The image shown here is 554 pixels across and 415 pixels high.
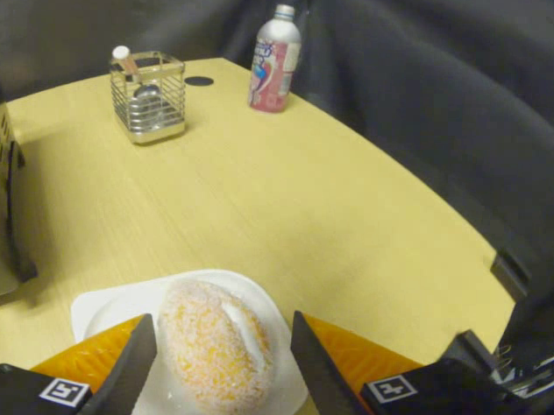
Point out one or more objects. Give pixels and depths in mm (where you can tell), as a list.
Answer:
- bun [216, 361]: 118 mm
- pale wood table [276, 207]: 275 mm
- wire holder [147, 95]

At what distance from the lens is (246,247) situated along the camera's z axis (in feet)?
0.76

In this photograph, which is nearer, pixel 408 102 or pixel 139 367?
pixel 139 367

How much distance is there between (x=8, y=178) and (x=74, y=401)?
234 millimetres

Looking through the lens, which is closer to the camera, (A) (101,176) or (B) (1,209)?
(B) (1,209)

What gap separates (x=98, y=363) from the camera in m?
0.08

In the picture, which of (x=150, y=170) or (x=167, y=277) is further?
(x=150, y=170)

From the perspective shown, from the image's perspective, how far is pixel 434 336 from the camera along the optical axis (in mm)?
201

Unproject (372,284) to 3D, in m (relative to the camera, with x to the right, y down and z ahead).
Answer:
(0.084, 0.075, 0.231)

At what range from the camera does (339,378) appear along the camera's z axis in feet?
0.26

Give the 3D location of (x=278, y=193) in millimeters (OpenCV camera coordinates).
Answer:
(2, -16, 290)

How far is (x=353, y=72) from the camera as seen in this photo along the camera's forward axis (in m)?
0.68

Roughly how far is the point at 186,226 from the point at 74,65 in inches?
19.15

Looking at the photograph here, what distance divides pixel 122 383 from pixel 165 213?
0.19m

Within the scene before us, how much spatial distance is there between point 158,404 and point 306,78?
0.91m

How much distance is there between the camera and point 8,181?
165 mm

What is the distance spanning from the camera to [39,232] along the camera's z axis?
7.44 inches

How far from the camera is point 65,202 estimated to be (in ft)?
0.72
